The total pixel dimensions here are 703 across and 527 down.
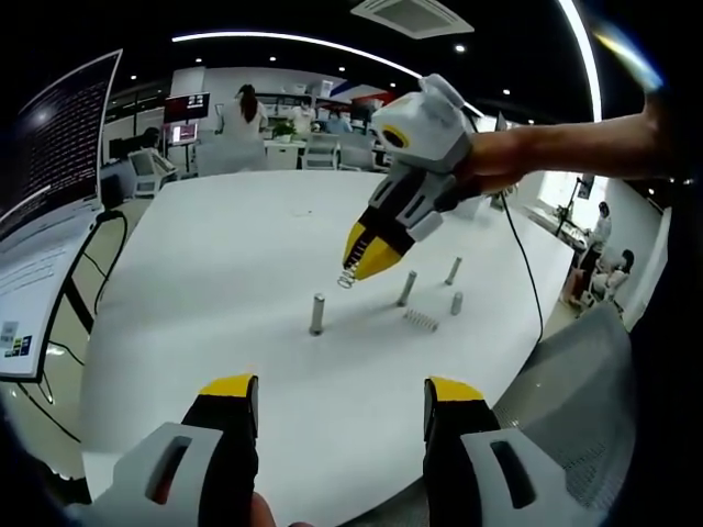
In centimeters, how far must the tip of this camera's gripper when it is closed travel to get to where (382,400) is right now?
13.2

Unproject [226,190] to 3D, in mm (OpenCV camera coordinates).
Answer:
(-424, -296, 712)

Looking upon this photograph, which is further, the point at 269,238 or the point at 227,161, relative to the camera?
the point at 227,161

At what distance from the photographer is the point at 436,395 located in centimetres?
8.5

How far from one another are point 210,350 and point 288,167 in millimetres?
2976

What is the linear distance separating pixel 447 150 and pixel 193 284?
1.231 feet

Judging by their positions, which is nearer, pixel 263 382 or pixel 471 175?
pixel 471 175

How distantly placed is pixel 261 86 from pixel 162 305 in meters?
5.832

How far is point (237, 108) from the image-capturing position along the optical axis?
1722 millimetres

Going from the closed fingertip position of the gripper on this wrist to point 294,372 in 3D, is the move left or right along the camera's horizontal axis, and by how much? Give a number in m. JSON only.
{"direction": "left", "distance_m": 0.059}

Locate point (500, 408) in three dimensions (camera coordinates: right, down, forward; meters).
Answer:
(0.200, 0.175, 0.215)

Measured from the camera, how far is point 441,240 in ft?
1.964

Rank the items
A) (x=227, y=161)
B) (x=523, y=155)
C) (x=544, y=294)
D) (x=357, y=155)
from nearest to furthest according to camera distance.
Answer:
1. (x=523, y=155)
2. (x=544, y=294)
3. (x=227, y=161)
4. (x=357, y=155)

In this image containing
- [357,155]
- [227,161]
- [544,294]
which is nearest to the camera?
[544,294]

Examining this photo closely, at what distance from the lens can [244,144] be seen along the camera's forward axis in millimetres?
1129

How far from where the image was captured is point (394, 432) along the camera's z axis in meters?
0.188

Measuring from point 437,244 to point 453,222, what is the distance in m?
0.278

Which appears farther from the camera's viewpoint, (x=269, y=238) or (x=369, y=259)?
(x=269, y=238)

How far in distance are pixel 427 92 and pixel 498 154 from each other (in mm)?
92

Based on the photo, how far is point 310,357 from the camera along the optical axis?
252 mm

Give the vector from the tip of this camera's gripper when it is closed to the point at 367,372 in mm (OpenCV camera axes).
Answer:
(21, 53, 130)

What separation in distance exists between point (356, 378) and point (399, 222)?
169 mm

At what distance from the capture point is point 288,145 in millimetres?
2619

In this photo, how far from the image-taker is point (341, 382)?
0.231 m

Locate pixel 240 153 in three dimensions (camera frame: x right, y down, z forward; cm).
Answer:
(-61.3, -69.8, 111.5)

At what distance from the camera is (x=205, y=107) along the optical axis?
2.055 meters

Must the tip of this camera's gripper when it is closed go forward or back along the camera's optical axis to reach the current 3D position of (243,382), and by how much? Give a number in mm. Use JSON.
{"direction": "back", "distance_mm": 27}
